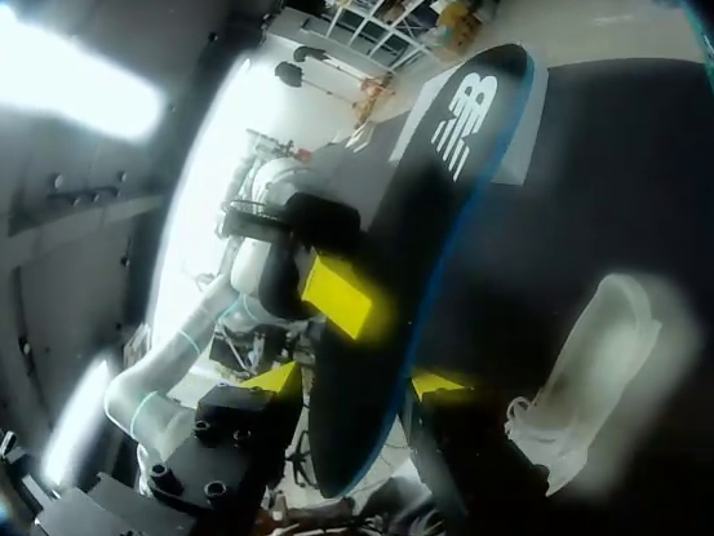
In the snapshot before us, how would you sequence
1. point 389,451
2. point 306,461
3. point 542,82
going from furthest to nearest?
point 306,461
point 389,451
point 542,82

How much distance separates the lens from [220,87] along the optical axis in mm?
3370

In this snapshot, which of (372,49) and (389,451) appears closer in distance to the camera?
(389,451)

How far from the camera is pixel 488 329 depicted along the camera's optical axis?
37.9cm

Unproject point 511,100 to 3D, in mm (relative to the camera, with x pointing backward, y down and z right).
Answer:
(-71, -59, 55)

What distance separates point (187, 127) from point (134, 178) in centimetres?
120.8

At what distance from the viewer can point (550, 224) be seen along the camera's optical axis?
324 mm

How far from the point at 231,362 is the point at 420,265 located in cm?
519.4

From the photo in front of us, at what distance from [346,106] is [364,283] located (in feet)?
16.271

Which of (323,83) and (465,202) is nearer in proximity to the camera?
(465,202)

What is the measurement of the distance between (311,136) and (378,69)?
74.83 inches

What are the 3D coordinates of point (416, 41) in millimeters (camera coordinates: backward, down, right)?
(-2980, -3385, 906)

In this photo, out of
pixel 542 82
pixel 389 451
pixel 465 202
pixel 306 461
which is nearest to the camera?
pixel 465 202

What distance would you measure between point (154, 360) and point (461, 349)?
59.9cm

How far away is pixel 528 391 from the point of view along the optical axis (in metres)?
0.278

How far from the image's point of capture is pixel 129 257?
358.6 cm

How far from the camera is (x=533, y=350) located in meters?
0.295

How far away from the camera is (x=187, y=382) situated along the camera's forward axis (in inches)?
164.57

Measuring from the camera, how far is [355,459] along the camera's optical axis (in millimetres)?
101

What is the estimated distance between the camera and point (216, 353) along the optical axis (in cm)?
442.2

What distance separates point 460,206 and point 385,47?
5394 mm

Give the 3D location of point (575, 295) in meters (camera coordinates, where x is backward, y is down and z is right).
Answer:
(-0.263, 0.035, 0.277)

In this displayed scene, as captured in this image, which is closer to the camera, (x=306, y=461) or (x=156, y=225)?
(x=306, y=461)
